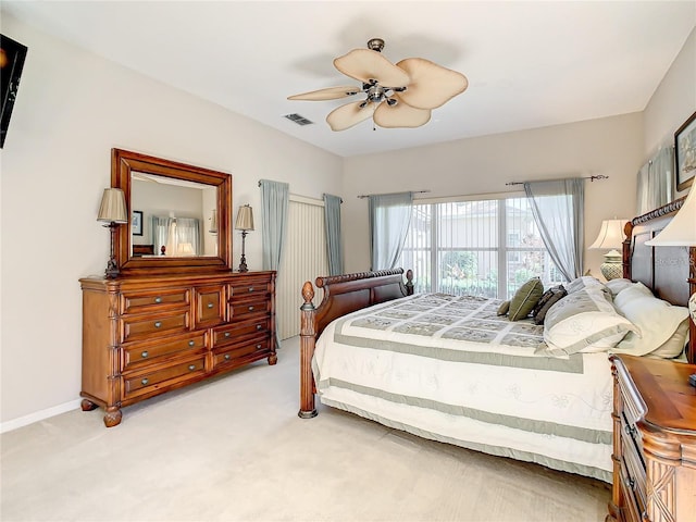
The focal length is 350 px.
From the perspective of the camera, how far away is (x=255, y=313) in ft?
12.4

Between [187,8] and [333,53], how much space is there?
110 centimetres

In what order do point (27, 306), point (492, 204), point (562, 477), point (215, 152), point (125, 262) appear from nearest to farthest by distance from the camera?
1. point (562, 477)
2. point (27, 306)
3. point (125, 262)
4. point (215, 152)
5. point (492, 204)

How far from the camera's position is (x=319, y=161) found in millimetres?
5625

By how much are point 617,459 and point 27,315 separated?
12.1ft

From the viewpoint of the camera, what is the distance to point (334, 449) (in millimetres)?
2244

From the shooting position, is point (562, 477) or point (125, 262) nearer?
point (562, 477)

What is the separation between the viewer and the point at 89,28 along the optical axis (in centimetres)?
262

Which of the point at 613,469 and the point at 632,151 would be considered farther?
the point at 632,151

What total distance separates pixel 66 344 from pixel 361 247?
13.6 feet

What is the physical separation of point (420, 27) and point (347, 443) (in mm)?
2937

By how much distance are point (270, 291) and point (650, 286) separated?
10.8 feet

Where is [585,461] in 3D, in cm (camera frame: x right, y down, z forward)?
(119, 101, 178)

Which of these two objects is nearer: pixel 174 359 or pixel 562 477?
pixel 562 477

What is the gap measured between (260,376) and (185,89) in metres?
3.01

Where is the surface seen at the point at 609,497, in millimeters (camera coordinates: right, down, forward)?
(1315, 1189, 1784)

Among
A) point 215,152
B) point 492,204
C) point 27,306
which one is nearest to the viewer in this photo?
point 27,306

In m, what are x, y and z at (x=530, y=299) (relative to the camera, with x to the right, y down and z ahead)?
(1.40, 0.30, 2.73)

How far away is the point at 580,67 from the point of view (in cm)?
314

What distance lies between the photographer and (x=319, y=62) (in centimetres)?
305

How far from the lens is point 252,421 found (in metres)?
2.63

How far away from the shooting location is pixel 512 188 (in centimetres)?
484

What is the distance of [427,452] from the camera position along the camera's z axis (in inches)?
87.0
